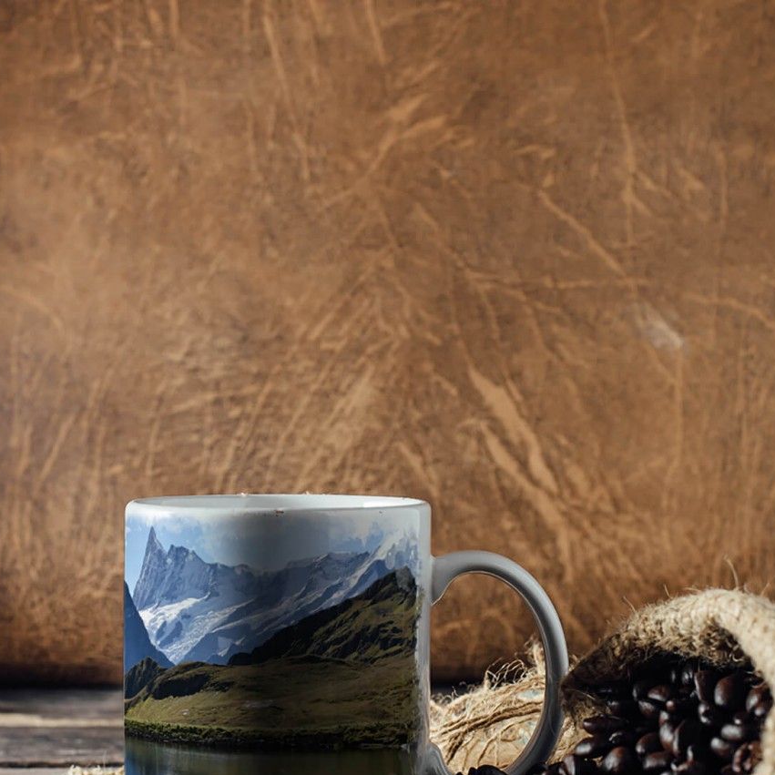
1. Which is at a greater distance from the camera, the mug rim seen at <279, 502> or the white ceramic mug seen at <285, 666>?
The mug rim
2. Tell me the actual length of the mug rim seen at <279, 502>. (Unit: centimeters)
About 8.5 centimetres
